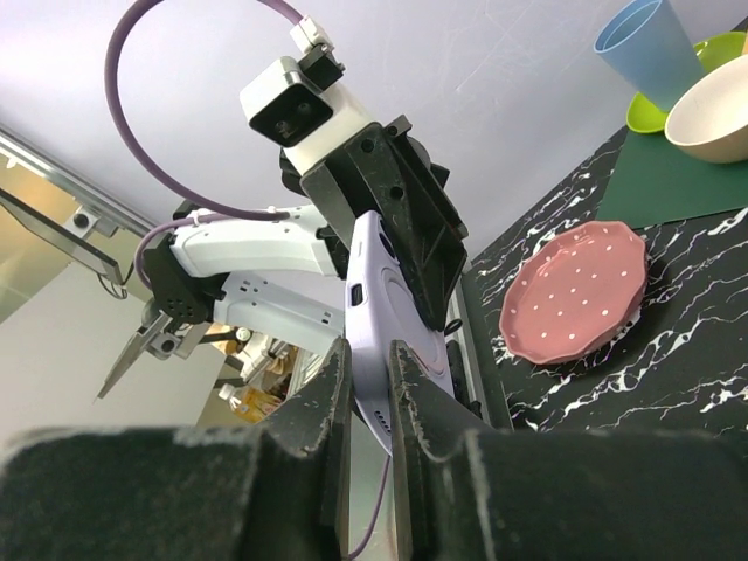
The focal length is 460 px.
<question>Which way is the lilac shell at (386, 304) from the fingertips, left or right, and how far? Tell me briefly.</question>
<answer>Roughly 0.005 meters right.</answer>
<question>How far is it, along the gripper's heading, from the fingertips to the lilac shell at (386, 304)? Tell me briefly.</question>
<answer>Something like 0.035 meters.</answer>
